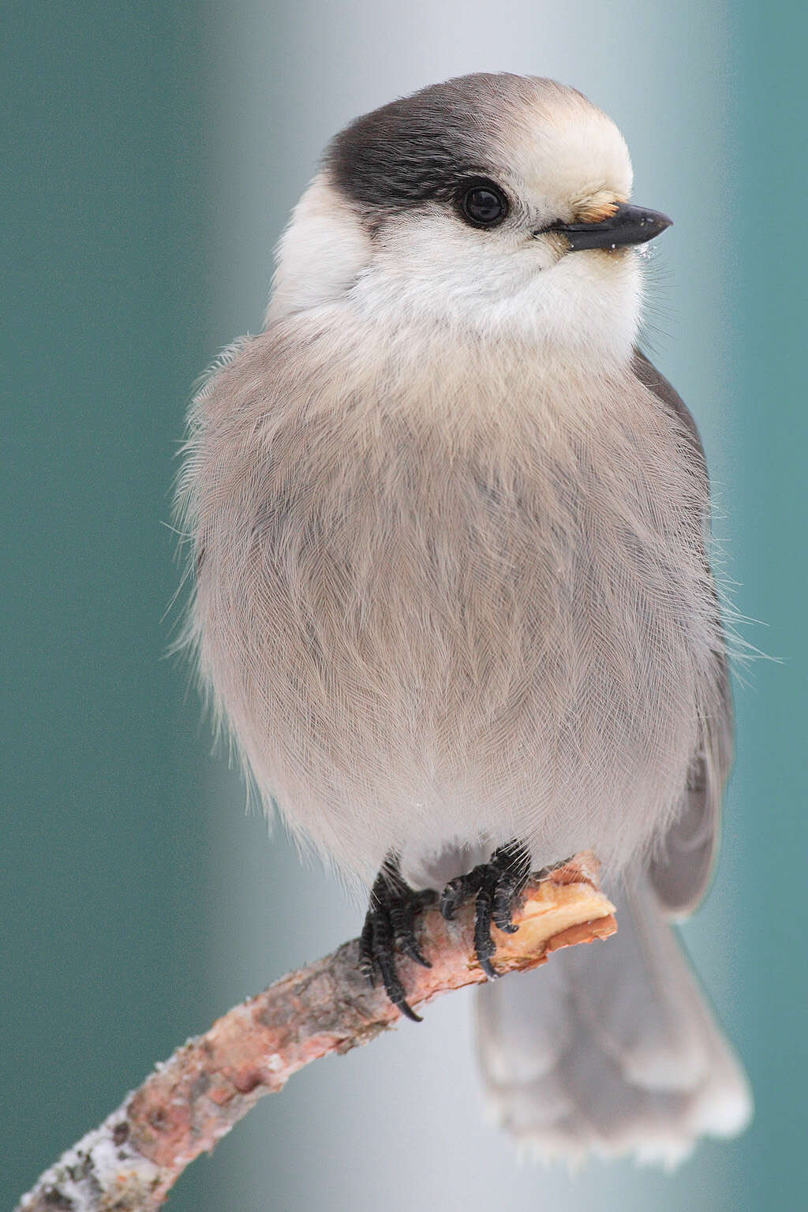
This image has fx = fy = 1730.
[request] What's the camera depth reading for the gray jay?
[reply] 37.5 centimetres.
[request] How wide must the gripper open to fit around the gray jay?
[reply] 11.7 centimetres.
